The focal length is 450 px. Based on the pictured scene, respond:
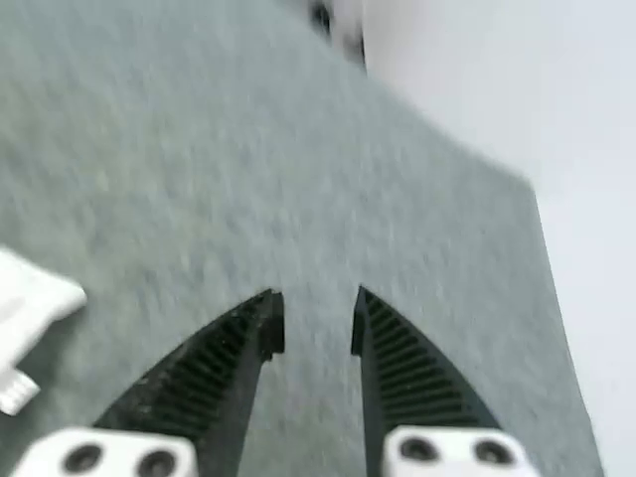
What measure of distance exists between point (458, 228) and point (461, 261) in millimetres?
38

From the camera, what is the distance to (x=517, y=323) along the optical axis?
410 mm

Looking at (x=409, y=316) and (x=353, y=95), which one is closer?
(x=409, y=316)

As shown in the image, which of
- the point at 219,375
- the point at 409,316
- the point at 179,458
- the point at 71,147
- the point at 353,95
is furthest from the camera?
the point at 353,95

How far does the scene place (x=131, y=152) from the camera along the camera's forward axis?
27.7cm

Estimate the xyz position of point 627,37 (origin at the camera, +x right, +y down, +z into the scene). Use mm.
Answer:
(338, -209, 481)

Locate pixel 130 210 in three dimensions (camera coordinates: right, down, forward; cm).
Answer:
(-10.4, -1.3, 26.0)

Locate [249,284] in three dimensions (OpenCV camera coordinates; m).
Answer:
(-0.039, 0.033, 0.279)

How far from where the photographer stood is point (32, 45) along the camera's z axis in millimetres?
279

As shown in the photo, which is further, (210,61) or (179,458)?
(210,61)

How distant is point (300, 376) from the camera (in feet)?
0.884

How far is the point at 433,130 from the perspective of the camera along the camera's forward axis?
0.490 metres

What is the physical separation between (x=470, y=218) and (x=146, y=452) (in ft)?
1.386

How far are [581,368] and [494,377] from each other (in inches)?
7.11

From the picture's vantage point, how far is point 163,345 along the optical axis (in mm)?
236

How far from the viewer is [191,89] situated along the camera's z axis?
1.072 ft

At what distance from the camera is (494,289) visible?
0.416 metres

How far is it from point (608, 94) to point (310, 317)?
1.415ft

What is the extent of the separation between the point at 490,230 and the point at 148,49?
35.0 centimetres

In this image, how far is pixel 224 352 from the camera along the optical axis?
10.2 centimetres

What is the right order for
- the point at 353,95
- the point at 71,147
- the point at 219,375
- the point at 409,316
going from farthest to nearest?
the point at 353,95 → the point at 409,316 → the point at 71,147 → the point at 219,375

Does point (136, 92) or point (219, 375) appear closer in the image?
point (219, 375)

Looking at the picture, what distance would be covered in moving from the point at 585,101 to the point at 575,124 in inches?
1.04
